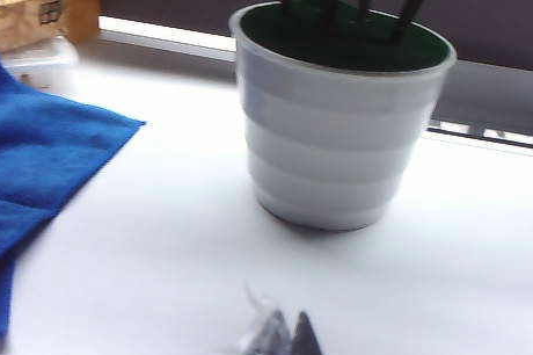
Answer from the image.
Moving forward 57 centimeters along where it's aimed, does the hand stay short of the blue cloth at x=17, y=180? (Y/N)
N
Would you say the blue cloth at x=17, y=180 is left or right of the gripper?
Left.
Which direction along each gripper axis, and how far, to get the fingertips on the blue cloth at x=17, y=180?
Left: 22.1 centimeters, down: 13.9 centimeters, forward: 24.1 centimeters.
